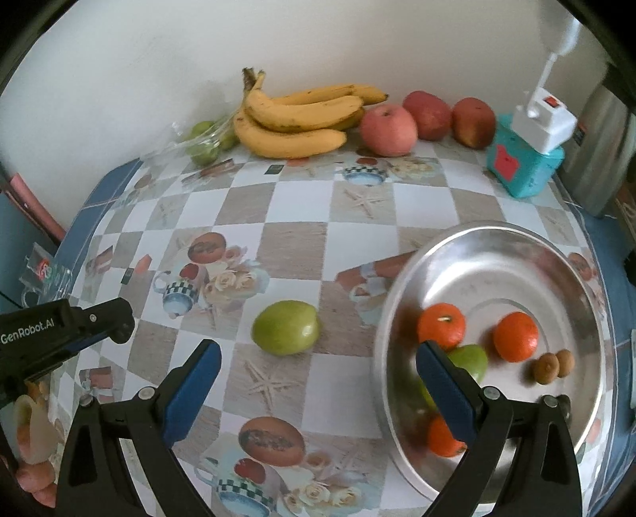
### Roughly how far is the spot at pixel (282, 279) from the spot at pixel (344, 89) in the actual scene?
0.262 m.

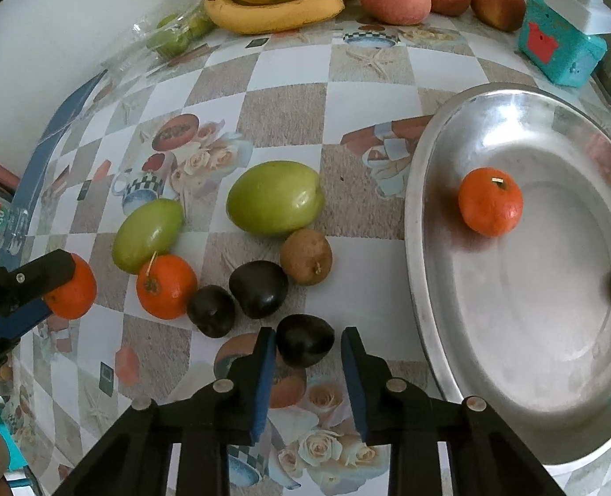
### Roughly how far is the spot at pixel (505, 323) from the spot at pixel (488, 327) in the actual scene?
0.011 m.

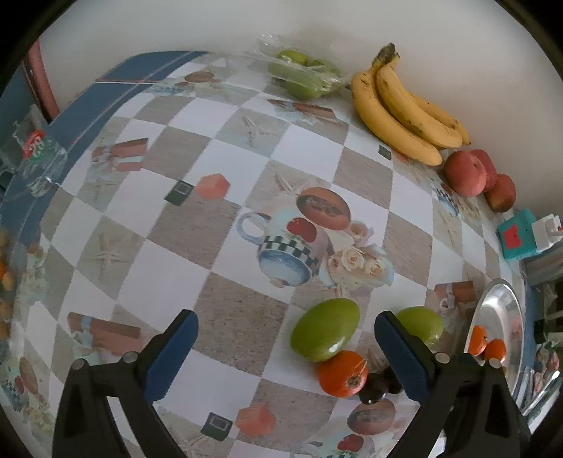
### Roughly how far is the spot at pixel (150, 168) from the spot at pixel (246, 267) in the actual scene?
0.142 m.

